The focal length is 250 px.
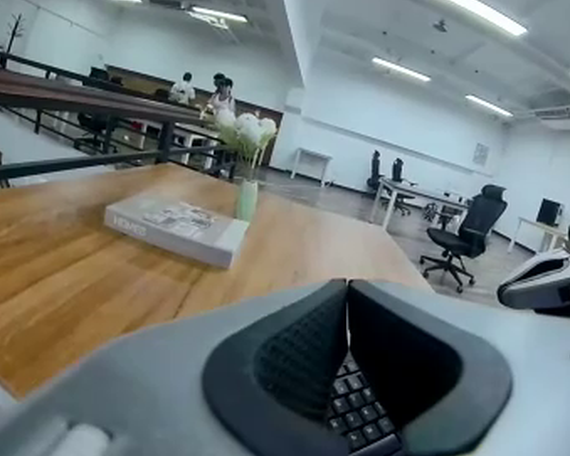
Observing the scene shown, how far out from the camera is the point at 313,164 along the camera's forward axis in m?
5.669

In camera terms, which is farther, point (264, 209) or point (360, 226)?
point (360, 226)

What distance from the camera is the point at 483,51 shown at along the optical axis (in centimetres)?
272.6

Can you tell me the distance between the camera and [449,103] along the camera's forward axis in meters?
4.602

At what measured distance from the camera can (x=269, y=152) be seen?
5734mm

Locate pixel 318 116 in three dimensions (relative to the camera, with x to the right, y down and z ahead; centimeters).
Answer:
(69.1, -246.2, 526.2)

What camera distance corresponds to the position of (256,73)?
5.033 m

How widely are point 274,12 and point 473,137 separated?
5.478 m

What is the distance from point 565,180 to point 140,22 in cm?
1061.0

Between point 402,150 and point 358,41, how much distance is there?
265.7 centimetres

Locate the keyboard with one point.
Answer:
(360,409)

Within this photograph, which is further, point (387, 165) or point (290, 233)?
point (387, 165)

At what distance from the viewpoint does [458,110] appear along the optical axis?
4.609 metres

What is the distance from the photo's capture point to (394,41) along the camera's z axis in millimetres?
3667

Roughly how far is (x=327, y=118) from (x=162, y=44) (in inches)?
173.59

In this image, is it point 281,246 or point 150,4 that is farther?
point 150,4

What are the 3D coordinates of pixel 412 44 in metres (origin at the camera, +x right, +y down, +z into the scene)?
(2.320, -3.410, 3.510)

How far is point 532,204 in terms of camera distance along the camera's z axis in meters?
4.009
